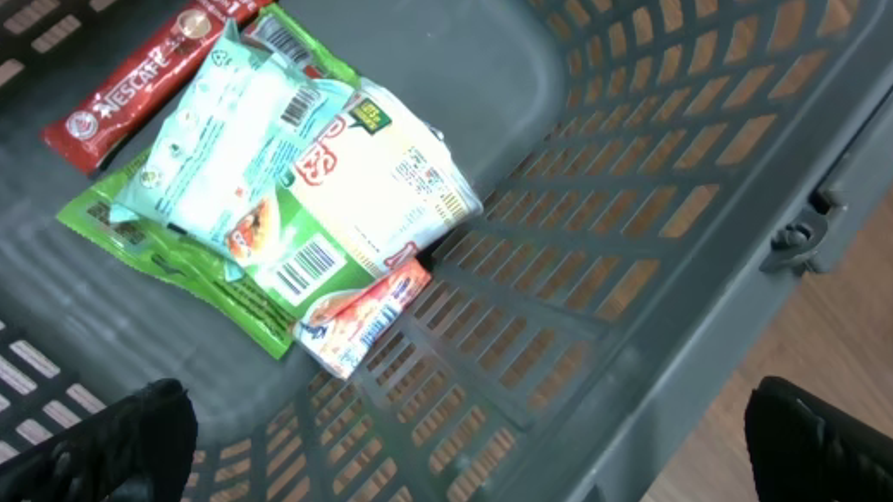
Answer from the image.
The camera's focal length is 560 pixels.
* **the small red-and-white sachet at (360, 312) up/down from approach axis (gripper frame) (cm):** 10.6 down
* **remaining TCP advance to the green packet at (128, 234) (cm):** 19.7
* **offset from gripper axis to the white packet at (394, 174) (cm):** 3.6 left / 2.7 down
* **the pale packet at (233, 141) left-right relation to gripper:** left
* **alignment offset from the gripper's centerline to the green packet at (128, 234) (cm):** 18.9 left / 7.3 down
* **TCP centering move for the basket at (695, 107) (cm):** 10.1 right / 0.4 up
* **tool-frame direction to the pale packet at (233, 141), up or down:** down
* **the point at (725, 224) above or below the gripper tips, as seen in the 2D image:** above
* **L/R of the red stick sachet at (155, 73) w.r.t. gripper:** left
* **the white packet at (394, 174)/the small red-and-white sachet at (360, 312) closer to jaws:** white packet
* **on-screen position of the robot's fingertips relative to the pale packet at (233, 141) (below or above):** below
